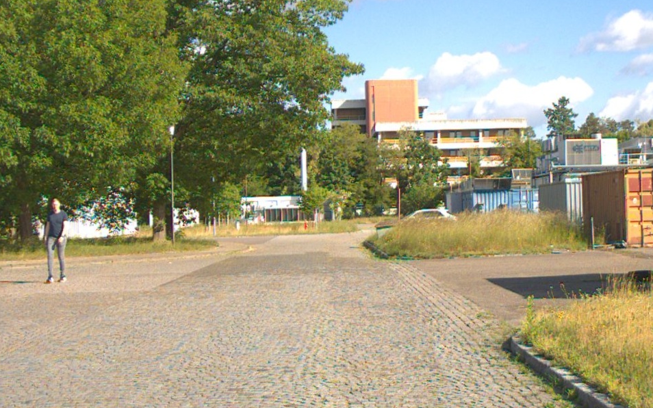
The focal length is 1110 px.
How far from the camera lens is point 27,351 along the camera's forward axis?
1319 cm

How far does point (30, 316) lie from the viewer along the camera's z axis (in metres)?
17.7

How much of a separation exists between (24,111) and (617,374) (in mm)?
31547

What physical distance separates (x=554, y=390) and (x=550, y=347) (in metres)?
1.63

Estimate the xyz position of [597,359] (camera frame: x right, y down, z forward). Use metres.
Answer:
(2.49, 1.35, 10.01)

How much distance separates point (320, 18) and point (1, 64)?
1881cm

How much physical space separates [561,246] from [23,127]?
19.8 metres

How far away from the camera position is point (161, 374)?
10.8 m

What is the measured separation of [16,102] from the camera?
36992mm

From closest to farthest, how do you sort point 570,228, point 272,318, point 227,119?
point 272,318 < point 570,228 < point 227,119

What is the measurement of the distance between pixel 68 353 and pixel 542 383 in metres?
5.65

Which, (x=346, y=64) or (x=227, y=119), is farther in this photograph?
(x=227, y=119)

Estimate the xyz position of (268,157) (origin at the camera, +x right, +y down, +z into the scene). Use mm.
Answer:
(-2888, -2238, 55704)

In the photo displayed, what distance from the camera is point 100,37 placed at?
126ft

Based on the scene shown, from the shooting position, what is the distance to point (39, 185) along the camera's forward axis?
135 ft

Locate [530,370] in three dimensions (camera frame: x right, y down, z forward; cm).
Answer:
(201, 156, 1076)

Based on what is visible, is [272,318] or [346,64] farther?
[346,64]

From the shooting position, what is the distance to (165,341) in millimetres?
13607

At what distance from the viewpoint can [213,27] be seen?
163 ft

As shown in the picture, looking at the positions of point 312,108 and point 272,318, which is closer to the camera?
point 272,318

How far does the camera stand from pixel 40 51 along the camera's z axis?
1617 inches

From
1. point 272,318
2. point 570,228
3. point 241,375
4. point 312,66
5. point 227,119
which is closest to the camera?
point 241,375

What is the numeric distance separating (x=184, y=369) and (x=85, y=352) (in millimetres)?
2184
